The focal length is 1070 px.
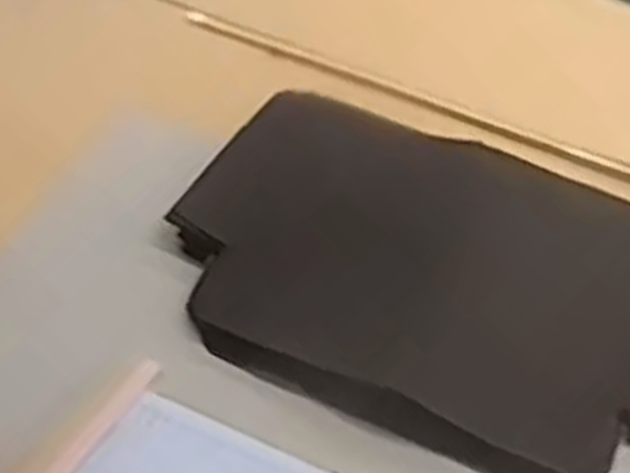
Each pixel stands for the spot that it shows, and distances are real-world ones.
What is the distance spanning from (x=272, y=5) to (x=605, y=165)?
0.328 meters

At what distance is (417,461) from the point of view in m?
0.539

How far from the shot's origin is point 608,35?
79.0 cm

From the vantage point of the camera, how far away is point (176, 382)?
545 millimetres

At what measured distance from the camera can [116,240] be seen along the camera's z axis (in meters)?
0.588

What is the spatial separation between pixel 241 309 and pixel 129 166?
10.9 centimetres

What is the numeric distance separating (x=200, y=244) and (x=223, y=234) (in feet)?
0.047

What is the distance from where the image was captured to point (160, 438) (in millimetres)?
522

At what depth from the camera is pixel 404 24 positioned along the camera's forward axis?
838mm

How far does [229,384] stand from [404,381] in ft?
0.298

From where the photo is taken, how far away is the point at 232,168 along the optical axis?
2.051 feet

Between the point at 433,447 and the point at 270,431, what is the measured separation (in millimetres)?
83

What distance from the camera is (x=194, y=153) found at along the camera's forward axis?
625mm

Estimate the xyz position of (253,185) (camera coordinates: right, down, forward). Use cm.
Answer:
(-3.6, -2.8, 61.7)

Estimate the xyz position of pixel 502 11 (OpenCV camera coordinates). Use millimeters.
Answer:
(136, -163, 818)

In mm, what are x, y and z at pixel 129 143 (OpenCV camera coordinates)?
(-107, -53, 618)

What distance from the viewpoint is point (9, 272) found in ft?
1.880
